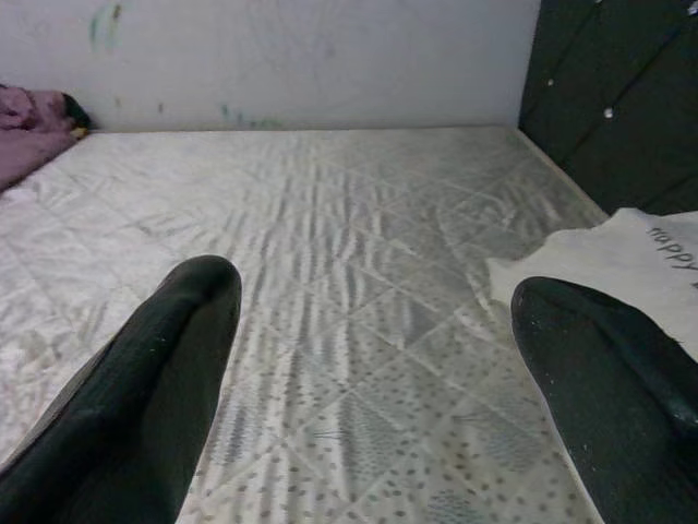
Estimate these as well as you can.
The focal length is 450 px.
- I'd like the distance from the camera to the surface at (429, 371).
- 54.6 centimeters
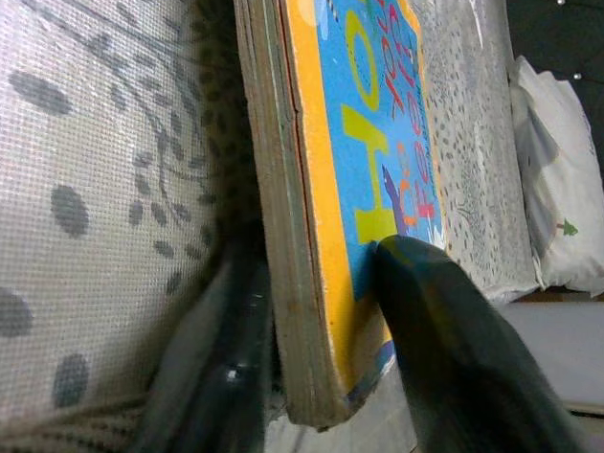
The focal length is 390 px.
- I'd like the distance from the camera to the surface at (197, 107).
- 9.2 centimeters
